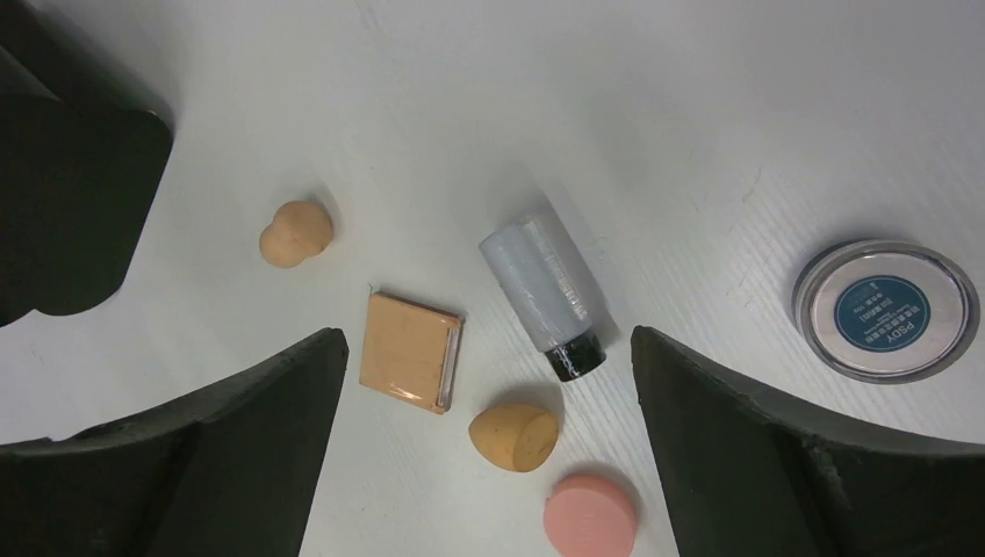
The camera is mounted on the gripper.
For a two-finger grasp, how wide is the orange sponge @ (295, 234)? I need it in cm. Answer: 3.7 cm
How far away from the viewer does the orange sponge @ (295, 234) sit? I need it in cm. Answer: 32.3 cm
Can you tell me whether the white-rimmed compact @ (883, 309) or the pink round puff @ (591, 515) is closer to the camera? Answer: The white-rimmed compact
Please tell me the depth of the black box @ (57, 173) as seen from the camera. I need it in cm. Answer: 33.7 cm
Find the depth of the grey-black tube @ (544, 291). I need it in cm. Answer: 26.9 cm
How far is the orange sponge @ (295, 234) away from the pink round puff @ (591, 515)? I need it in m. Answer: 0.253 m
